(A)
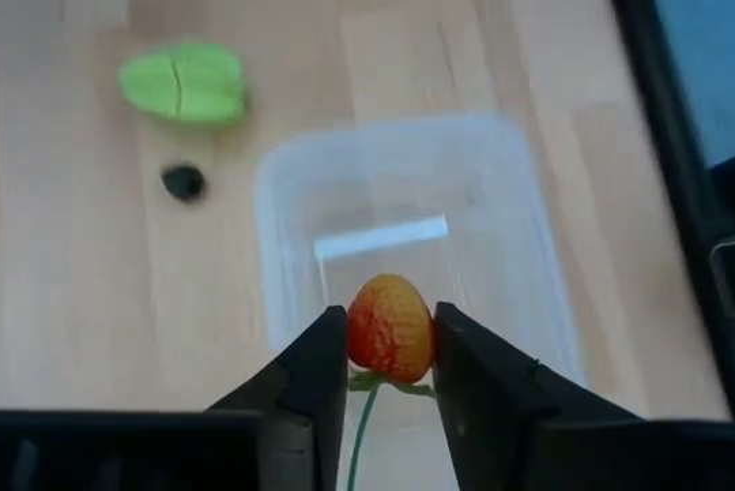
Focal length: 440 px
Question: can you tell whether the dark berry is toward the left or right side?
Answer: Left.

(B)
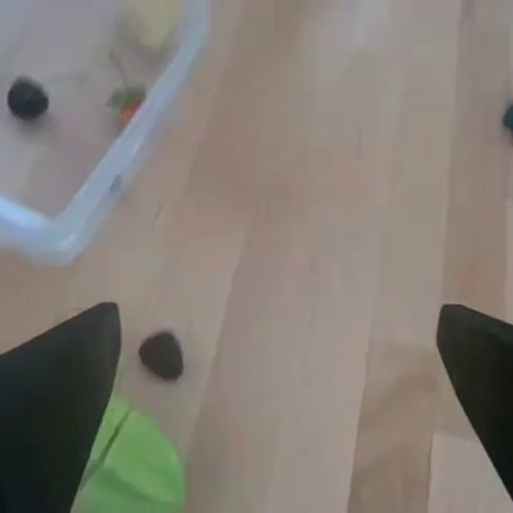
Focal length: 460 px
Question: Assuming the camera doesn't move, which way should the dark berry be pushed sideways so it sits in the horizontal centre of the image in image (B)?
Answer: Right.

